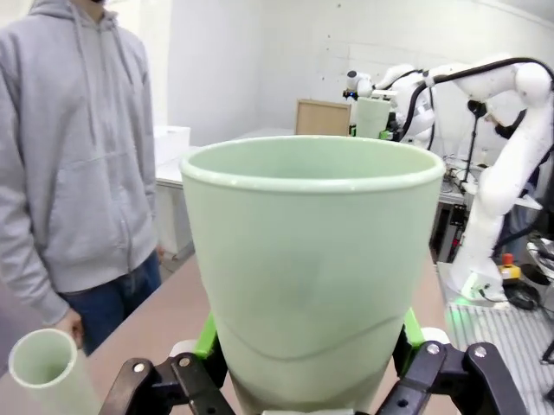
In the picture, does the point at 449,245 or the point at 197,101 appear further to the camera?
the point at 197,101

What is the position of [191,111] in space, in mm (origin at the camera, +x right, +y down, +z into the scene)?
(-675, -799, 2314)

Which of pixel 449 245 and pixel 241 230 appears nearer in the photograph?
pixel 241 230

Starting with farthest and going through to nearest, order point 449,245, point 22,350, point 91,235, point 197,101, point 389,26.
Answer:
1. point 389,26
2. point 197,101
3. point 449,245
4. point 91,235
5. point 22,350

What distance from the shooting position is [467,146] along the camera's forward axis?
2946 millimetres

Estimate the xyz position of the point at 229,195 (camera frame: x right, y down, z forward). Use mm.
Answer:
(-10, -3, 62)

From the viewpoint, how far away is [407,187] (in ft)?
0.20

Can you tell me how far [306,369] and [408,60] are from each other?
3.86 metres

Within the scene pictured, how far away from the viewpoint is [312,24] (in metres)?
3.19

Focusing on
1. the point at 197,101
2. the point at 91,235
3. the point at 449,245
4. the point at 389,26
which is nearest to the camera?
the point at 91,235

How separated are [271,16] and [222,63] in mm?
1243

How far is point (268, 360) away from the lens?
0.08 metres

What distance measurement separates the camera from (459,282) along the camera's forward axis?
863 millimetres

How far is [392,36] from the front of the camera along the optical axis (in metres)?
3.07

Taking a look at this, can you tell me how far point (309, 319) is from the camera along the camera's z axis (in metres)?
0.07

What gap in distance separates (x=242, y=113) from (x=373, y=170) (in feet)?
10.74

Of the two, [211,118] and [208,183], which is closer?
[208,183]

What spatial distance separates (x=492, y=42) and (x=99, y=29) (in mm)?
4107

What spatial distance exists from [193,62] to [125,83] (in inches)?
72.51

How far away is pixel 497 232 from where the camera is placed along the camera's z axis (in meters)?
0.78

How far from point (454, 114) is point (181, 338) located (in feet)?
11.71

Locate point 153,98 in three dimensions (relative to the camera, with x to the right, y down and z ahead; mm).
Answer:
(-879, -814, 2006)

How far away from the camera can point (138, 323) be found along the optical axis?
51.9 cm
